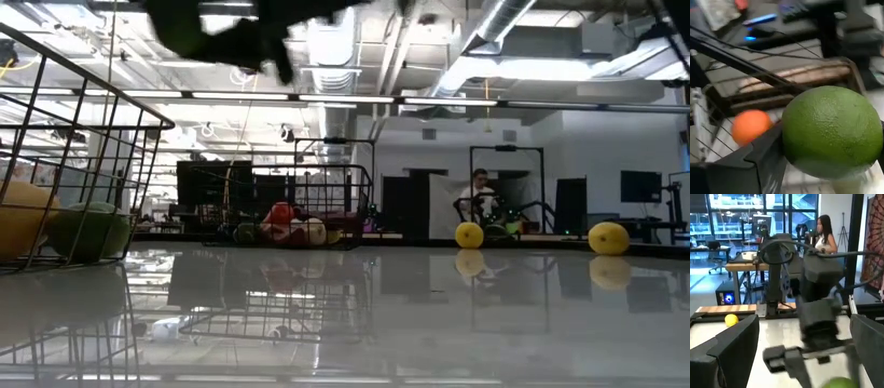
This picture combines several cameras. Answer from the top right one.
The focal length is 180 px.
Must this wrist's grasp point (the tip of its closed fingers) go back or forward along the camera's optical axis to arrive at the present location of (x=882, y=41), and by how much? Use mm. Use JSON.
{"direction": "forward", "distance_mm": 211}

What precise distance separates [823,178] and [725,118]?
39.8cm

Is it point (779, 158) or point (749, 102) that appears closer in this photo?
point (779, 158)

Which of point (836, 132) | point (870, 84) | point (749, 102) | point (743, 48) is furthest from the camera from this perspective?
point (743, 48)

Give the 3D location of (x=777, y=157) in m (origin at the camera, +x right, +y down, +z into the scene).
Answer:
(-0.004, 0.029, 0.084)

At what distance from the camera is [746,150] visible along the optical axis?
0.229 feet

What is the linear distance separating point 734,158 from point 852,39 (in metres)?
0.322

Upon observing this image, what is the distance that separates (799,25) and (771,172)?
2.186 feet

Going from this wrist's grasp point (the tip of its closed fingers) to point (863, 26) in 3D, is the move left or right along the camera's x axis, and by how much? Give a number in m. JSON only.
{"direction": "right", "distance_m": 0.118}

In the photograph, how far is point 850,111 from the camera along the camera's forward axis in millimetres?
77

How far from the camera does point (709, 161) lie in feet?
1.211

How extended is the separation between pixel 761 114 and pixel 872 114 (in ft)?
0.906

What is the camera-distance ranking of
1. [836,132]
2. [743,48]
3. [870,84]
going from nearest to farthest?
[836,132]
[870,84]
[743,48]

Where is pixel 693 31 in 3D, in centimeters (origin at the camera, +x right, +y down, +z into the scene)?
(-16.5, -11.8, 33.7)

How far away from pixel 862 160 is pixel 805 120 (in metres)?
0.031

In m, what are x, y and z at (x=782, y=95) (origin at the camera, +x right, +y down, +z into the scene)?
(-0.010, -0.004, 0.435)

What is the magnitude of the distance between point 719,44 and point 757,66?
0.081 meters

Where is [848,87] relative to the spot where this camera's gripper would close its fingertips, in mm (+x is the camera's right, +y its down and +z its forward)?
(120, -42, 298)

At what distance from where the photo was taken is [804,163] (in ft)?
0.269

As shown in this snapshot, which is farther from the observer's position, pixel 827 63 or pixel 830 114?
pixel 827 63

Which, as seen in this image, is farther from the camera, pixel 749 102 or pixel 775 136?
pixel 749 102

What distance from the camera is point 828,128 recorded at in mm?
75

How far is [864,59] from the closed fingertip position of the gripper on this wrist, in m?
0.300

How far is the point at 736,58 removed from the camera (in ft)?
1.168

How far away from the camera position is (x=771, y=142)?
7.6 centimetres

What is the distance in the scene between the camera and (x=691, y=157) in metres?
0.403

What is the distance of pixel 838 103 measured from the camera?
0.079 meters
